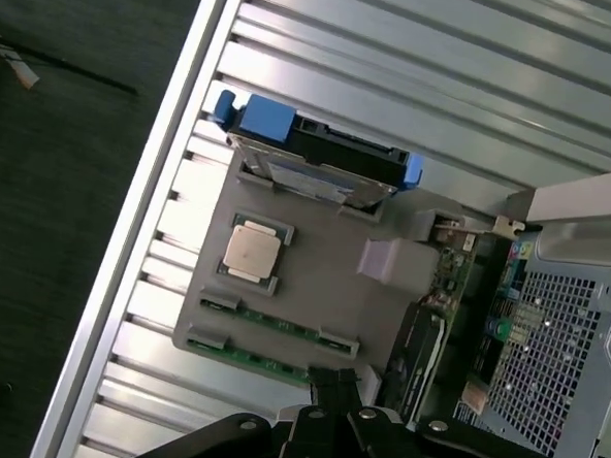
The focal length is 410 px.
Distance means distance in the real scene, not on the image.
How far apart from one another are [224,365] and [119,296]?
0.381ft

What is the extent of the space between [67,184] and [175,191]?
1.03 metres

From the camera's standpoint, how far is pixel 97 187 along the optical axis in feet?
4.01

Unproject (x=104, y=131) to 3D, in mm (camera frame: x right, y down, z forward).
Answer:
(-607, -295, 1233)

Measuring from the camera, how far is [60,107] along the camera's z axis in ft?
4.06

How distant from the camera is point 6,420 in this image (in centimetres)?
119.8

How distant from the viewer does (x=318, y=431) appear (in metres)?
0.10

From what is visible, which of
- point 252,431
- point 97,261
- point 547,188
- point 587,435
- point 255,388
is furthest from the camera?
point 97,261

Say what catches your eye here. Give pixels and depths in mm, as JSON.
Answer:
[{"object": "loose CPU chip", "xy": [253, 250], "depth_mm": 356}, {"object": "grey holder tray", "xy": [323, 279], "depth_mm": 369}]

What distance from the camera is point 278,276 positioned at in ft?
1.21

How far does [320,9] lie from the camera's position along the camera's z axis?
388 millimetres

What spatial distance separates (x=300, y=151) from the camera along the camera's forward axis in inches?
8.87

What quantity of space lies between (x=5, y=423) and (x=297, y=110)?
1377 millimetres

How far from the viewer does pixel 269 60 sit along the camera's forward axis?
0.39m

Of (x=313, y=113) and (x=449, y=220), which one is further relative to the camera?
(x=313, y=113)

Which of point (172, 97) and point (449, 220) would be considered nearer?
point (449, 220)

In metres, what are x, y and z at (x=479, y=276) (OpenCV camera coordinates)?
(0.162, 0.045, 0.373)

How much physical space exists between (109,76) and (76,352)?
1.12 meters
